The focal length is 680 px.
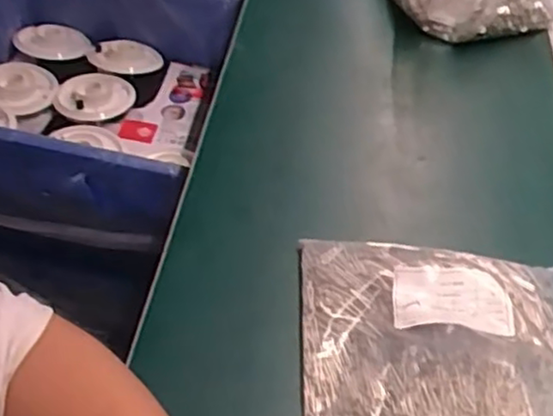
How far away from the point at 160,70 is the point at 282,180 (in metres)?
0.63

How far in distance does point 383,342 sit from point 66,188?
55.8cm

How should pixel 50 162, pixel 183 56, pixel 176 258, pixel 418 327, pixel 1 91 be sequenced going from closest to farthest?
pixel 418 327, pixel 176 258, pixel 50 162, pixel 1 91, pixel 183 56

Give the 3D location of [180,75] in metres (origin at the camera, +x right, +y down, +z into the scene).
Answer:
(-0.167, -0.231, 1.176)

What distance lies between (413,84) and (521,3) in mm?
173

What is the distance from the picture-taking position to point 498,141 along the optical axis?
2.134ft

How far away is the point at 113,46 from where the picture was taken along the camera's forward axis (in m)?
1.15

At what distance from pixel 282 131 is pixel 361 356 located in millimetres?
235

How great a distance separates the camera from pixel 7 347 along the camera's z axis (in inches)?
16.01

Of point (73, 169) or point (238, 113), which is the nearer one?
point (238, 113)

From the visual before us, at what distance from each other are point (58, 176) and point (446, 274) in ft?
1.83

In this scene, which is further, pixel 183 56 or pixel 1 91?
pixel 183 56

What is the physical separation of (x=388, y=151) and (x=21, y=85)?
0.71 meters

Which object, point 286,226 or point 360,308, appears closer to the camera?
point 360,308

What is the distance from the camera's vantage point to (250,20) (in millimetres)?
785

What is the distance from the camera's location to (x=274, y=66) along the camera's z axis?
0.68 m

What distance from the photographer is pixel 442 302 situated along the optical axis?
1.567 feet

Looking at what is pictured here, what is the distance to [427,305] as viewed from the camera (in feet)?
1.56

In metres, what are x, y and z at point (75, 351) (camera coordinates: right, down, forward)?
(-0.127, 0.091, 0.428)

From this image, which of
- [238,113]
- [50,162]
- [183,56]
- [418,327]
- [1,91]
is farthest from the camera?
[183,56]

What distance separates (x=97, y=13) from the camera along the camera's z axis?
1.17 meters

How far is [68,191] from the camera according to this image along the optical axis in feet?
2.91

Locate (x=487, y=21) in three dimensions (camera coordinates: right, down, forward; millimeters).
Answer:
(229, -203, 741)
